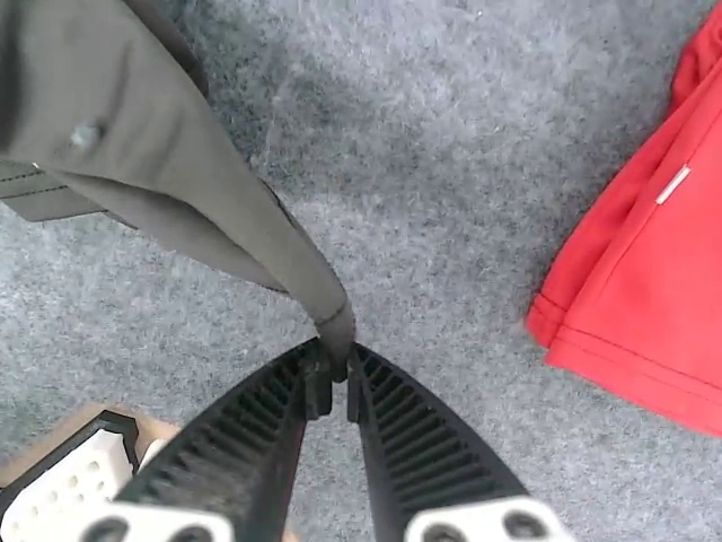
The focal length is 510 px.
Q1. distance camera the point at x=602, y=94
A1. 20.5 cm.

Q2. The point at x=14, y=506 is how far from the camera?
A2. 20.9 cm.

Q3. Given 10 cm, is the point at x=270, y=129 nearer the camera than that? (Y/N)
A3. N.

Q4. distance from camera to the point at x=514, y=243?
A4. 21.8 cm.

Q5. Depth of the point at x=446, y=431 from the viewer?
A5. 9.9 cm.

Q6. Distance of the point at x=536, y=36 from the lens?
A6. 19.6 cm.

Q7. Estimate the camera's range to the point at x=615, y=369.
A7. 20.9 cm.

